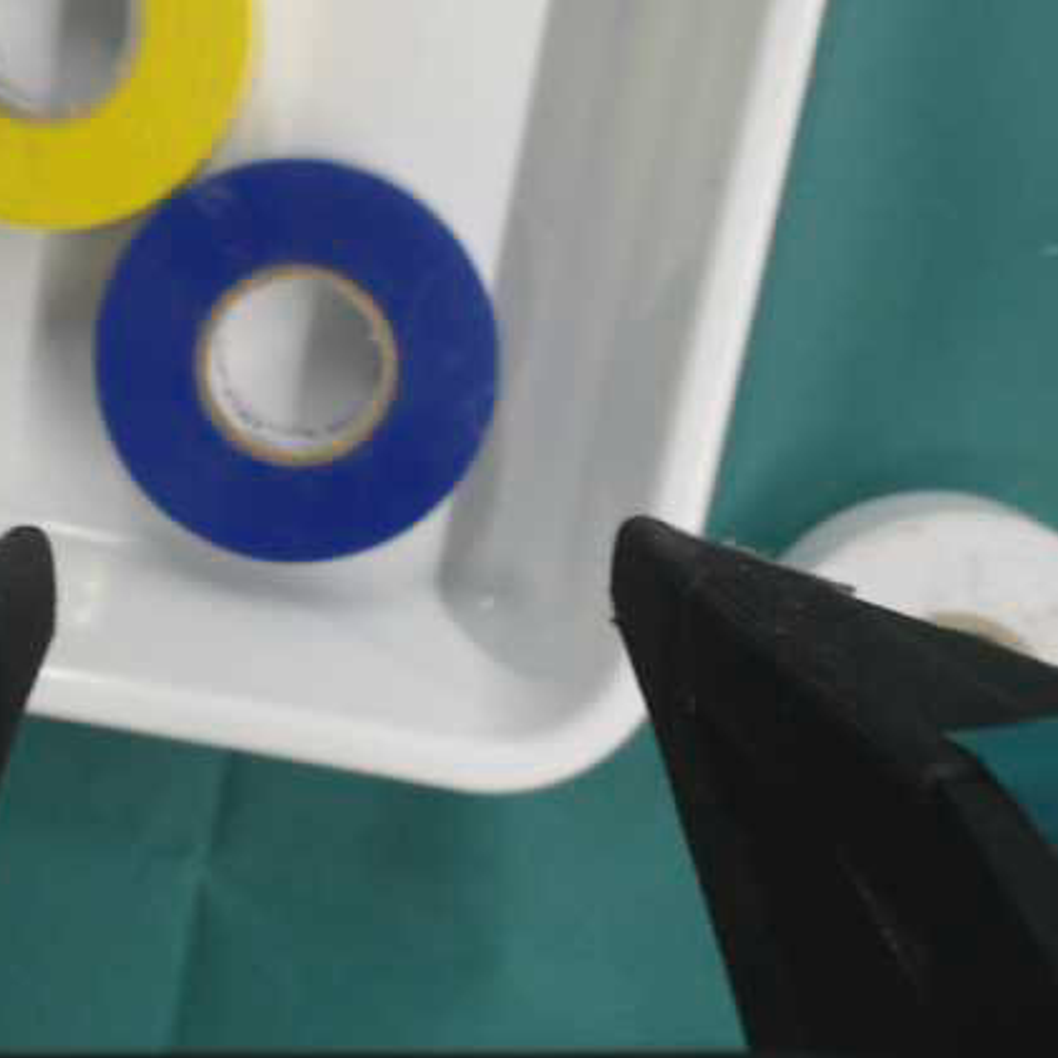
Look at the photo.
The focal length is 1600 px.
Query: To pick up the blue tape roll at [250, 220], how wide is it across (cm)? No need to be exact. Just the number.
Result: 7
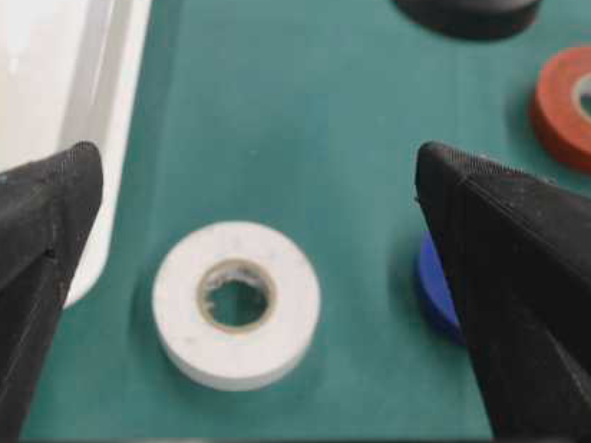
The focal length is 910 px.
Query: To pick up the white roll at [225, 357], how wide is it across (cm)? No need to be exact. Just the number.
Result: 8
